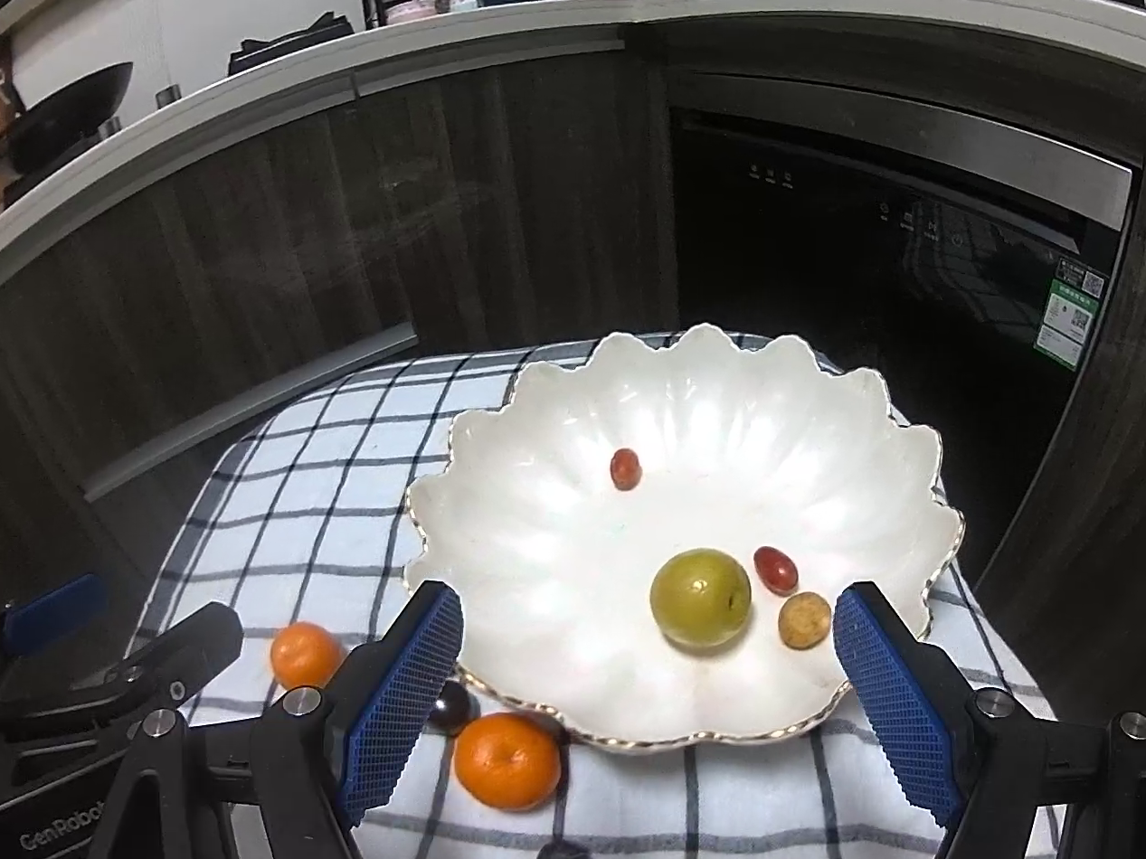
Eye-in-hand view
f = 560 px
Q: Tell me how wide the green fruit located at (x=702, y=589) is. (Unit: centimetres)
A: 4.7 centimetres
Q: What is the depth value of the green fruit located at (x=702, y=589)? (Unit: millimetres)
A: 242 millimetres
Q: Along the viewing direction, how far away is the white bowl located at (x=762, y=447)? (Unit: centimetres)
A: 36.3 centimetres
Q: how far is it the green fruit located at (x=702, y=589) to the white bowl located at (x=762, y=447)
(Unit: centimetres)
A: 14.5 centimetres
